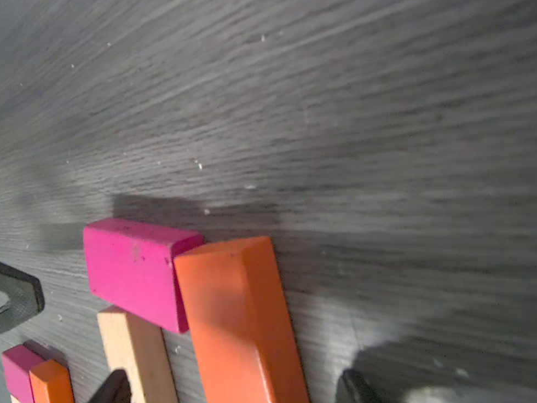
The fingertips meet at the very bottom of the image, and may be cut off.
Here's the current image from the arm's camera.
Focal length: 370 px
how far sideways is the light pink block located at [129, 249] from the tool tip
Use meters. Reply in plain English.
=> For the light pink block located at [129, 249]: 0.040 meters to the left.
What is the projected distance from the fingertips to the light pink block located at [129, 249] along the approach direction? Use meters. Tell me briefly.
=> The light pink block located at [129, 249]: 0.042 meters.
